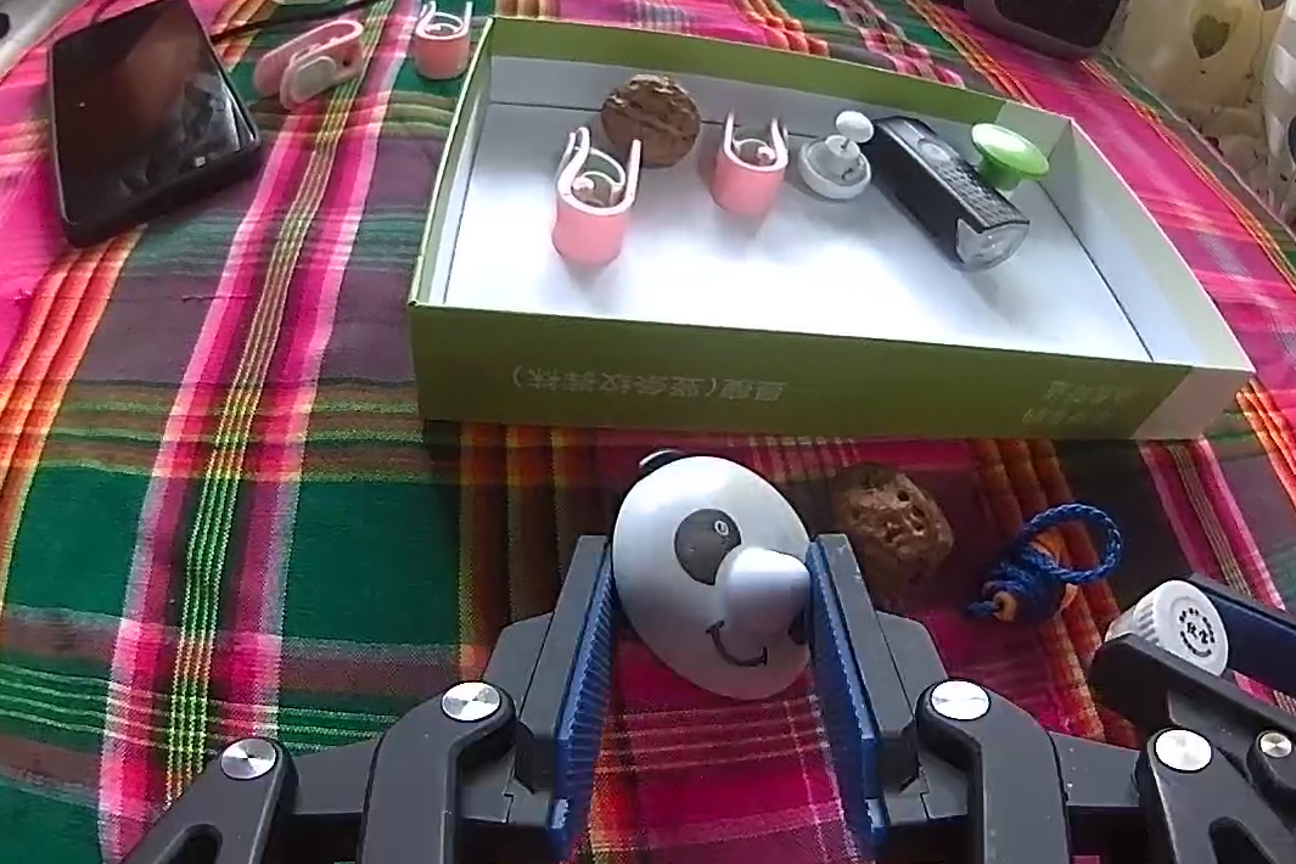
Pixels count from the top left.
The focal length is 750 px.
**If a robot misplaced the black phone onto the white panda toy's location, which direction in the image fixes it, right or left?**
left

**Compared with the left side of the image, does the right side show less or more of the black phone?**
less

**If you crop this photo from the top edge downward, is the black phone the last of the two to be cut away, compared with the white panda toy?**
no

